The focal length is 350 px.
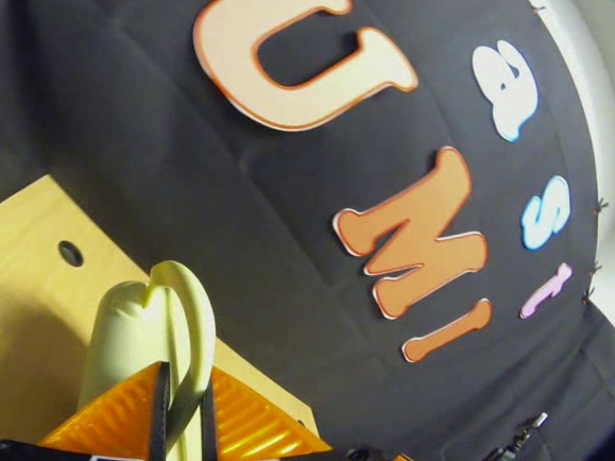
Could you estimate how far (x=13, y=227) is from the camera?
40.3cm

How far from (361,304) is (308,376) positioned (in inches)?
13.44

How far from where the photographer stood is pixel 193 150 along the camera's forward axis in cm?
56.7

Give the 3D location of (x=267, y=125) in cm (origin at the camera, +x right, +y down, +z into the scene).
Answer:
(-6.2, -20.5, 56.4)

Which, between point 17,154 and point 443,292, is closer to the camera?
point 17,154

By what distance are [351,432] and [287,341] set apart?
0.817 meters

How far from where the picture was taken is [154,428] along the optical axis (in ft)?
0.259

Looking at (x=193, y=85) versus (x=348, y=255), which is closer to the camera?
(x=193, y=85)

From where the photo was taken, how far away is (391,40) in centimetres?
52.6

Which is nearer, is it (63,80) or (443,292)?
(63,80)

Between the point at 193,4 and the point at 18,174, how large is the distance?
53.6 cm

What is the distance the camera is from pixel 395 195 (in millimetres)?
679

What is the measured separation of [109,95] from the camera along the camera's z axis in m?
0.477

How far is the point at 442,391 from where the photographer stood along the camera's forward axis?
1175 millimetres

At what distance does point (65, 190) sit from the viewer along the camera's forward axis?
0.599 m

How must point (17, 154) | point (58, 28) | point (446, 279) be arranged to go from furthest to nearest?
point (446, 279) → point (17, 154) → point (58, 28)

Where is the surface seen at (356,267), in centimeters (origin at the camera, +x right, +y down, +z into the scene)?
(11.2, 9.1, 75.5)

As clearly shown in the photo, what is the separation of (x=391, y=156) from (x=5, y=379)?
729mm

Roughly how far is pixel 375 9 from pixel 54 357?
0.825 metres

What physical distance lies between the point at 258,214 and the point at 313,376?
629 millimetres

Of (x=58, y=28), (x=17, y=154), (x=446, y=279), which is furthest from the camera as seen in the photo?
(x=446, y=279)

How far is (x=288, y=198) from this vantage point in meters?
0.643

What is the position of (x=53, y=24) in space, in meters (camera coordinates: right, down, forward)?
(-0.393, -0.417, 0.360)
